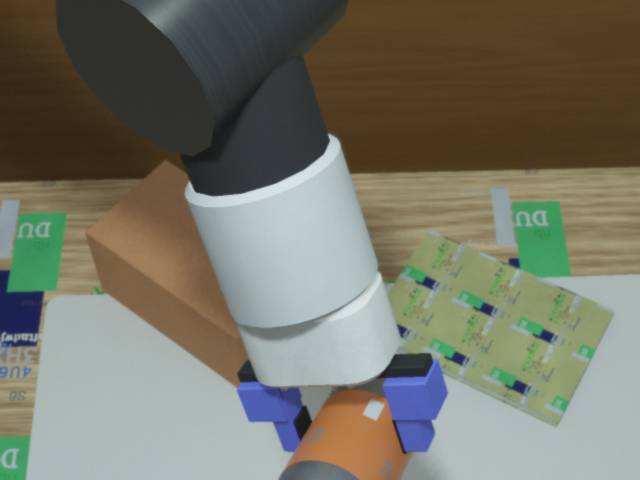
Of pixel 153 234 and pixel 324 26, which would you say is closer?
pixel 324 26

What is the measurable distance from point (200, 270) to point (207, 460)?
149 mm

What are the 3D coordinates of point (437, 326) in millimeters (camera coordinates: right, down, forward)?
(97, 72, 1000)

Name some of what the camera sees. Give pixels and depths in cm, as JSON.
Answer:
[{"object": "book", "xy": [496, 326], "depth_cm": 99.9}]

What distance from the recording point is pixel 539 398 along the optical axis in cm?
96.0

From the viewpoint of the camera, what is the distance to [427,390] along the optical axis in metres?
0.538

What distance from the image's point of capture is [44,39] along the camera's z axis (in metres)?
1.219

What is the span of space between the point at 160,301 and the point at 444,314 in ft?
0.774

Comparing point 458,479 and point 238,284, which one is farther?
point 458,479

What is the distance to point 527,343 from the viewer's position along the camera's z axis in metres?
0.989

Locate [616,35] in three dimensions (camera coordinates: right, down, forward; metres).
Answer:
(0.301, -0.208, 1.226)

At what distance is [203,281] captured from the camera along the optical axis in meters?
0.938

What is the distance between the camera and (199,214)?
50.8cm

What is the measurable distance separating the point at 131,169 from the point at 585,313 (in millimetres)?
602

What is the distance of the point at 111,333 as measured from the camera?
101.4 cm

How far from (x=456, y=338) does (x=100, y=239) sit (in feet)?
0.986

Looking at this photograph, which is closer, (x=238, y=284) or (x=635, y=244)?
(x=238, y=284)

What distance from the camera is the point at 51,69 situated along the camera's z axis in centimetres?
125.5
